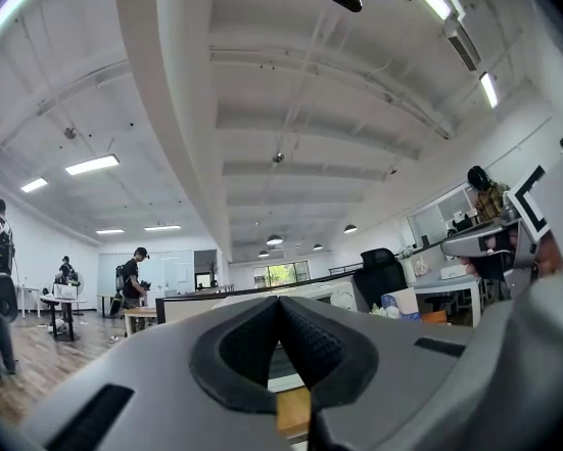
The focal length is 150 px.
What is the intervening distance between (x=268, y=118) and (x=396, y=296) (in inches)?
120.00

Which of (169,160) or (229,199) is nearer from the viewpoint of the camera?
(169,160)

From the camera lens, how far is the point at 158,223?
4.139 metres

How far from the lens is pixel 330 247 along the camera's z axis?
6103 mm

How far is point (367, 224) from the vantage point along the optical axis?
545.9cm

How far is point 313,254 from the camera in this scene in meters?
6.138

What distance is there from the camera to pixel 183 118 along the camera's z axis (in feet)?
3.015

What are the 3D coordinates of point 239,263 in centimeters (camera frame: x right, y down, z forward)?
(-158.3, 144.2, 562.4)

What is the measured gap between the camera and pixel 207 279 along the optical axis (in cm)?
444.1

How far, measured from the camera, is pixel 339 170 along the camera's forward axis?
4.169 metres

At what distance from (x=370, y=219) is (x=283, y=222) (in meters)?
3.346

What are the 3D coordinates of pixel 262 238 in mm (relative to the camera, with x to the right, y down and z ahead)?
(-768, 528, 6016)

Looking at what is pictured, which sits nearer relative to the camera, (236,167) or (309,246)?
(236,167)

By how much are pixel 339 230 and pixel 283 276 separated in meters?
2.917

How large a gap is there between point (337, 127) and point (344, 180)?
2094 mm

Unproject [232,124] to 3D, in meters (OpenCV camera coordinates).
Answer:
(-0.835, -1.739, 2.272)

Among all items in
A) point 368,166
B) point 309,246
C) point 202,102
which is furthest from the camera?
point 309,246

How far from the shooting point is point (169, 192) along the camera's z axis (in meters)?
3.473

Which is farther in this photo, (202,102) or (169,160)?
(202,102)

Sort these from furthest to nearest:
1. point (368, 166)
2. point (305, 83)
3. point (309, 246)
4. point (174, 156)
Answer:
point (309, 246), point (368, 166), point (305, 83), point (174, 156)

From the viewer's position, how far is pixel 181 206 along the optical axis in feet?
13.584

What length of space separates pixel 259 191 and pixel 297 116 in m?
2.418

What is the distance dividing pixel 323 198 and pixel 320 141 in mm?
2391
